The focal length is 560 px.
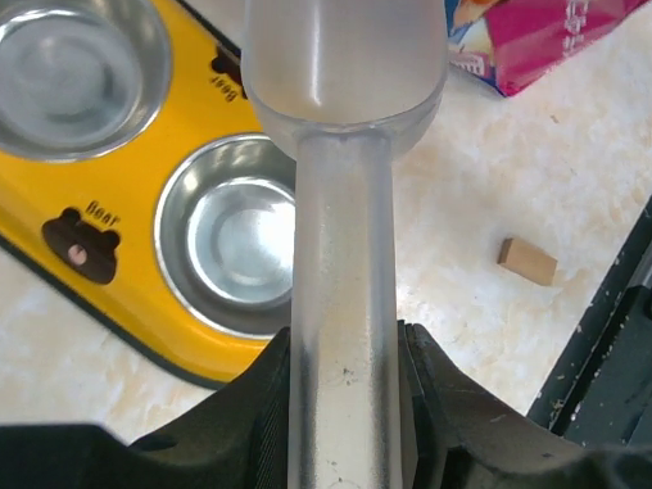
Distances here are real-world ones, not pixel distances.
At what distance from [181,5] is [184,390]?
28.6cm

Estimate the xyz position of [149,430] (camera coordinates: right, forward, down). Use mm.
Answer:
(-119, 377, 127)

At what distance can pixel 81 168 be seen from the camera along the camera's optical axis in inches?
13.71

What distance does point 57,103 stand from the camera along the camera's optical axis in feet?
1.259

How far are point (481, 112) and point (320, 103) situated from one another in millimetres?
394

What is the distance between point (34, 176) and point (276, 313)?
0.176m

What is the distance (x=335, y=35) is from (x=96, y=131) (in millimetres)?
289

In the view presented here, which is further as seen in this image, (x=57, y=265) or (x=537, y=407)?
(x=537, y=407)

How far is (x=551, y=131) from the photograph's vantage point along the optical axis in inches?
20.30

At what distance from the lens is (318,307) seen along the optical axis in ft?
0.404

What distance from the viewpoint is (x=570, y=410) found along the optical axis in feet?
1.571

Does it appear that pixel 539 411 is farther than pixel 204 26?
Yes

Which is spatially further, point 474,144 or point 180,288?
point 474,144

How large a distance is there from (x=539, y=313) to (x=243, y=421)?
449 mm

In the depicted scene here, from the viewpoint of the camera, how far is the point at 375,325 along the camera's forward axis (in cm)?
12.1

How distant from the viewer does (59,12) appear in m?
0.387

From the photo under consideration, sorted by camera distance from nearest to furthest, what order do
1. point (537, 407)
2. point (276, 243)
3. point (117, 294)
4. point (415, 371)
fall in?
1. point (415, 371)
2. point (117, 294)
3. point (276, 243)
4. point (537, 407)

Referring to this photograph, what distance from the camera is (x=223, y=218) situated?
0.402 meters

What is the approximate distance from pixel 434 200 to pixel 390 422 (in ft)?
1.213

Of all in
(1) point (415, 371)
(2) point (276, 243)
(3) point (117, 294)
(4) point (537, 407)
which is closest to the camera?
(1) point (415, 371)

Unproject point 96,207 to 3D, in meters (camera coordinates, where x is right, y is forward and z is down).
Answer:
(-0.140, 0.347, -0.022)

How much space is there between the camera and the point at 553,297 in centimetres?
48.9

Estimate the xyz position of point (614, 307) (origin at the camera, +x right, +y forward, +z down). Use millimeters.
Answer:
(280, 520, 61)
